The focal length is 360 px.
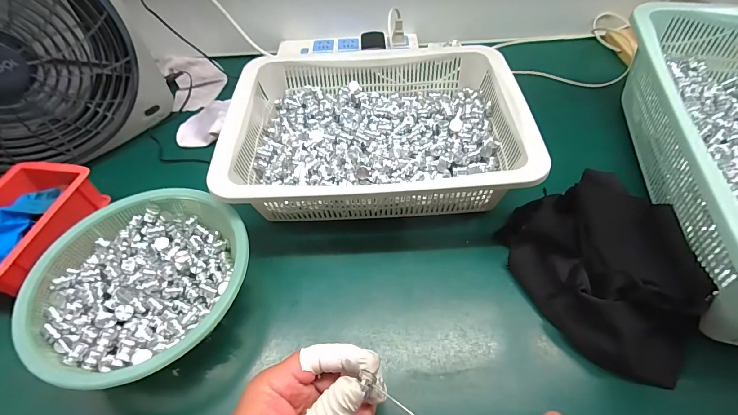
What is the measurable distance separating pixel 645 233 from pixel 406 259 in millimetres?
210

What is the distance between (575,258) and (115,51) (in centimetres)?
57.8

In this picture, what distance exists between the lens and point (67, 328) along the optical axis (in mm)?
306

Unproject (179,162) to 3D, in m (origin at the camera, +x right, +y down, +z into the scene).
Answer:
(-0.264, -0.062, 0.498)

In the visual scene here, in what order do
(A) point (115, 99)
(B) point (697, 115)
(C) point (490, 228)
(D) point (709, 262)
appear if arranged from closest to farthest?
(D) point (709, 262), (C) point (490, 228), (B) point (697, 115), (A) point (115, 99)

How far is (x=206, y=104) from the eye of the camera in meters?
0.566

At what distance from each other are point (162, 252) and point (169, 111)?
0.282m

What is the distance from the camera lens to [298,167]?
390mm

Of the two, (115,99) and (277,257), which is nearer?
(277,257)

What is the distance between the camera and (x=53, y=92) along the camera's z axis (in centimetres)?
43.1

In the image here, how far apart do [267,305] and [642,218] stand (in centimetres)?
36.4

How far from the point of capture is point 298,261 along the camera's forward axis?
39.1cm

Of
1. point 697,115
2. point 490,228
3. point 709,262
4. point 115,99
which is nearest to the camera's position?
point 709,262

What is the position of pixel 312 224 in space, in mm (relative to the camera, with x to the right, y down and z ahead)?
(-64, 19, 408)

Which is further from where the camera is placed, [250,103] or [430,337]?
[250,103]

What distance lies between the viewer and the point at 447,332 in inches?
13.06

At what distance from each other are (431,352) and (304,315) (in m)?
0.129

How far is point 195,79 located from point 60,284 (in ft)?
1.295

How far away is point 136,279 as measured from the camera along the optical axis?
0.350 meters

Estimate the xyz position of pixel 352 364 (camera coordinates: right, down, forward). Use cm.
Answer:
(-1.2, 11.1, 25.3)

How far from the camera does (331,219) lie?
40.5 cm

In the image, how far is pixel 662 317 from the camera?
28.8 cm

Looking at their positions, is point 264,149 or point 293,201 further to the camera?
point 264,149
